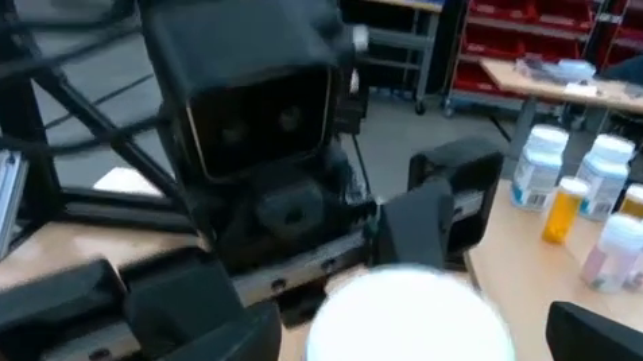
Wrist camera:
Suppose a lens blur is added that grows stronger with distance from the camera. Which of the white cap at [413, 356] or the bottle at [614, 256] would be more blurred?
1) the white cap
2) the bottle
2
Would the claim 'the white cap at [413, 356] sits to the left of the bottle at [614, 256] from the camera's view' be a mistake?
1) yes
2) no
2
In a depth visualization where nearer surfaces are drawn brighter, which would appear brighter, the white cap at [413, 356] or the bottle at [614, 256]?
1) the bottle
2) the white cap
2
